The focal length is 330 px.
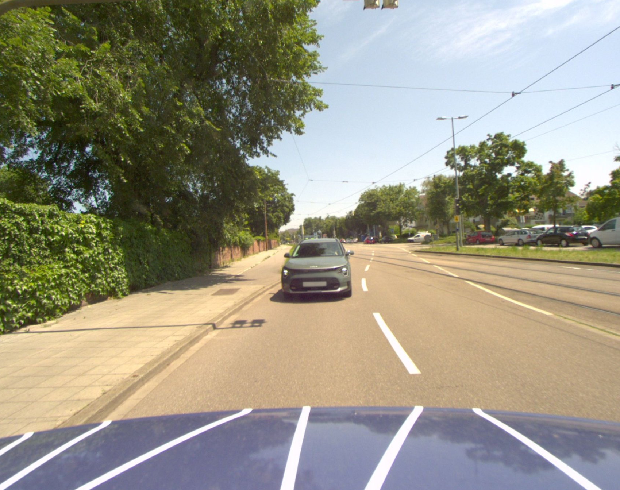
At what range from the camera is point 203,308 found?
822cm

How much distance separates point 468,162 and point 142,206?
36800mm

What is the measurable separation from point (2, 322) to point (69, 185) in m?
14.1

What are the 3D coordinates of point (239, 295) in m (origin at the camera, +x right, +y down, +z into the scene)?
(-2.15, 1.53, 10.14)

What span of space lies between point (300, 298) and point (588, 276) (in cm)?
936

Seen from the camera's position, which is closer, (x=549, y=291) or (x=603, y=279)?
(x=549, y=291)

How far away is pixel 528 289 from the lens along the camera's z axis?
919cm

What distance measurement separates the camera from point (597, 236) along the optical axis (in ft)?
69.4

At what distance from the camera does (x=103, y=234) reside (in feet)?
28.2

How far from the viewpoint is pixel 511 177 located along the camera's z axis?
113 feet

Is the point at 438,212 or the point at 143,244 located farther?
the point at 438,212

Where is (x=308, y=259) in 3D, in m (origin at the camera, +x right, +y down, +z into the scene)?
(-0.06, 0.41, 9.79)

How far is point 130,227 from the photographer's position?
410 inches

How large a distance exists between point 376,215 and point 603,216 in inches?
1570

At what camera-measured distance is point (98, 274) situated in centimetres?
847

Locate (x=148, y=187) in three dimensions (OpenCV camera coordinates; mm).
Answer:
(-5866, -2084, 11976)

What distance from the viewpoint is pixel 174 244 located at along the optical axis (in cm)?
1306

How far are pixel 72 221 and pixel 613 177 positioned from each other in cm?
6365

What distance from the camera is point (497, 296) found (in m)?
8.41

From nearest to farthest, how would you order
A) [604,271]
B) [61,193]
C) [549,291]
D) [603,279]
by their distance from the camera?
[549,291], [603,279], [604,271], [61,193]

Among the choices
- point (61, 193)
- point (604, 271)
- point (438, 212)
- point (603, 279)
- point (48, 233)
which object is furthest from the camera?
point (438, 212)

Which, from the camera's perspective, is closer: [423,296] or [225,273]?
[423,296]

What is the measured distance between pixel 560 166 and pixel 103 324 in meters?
34.0
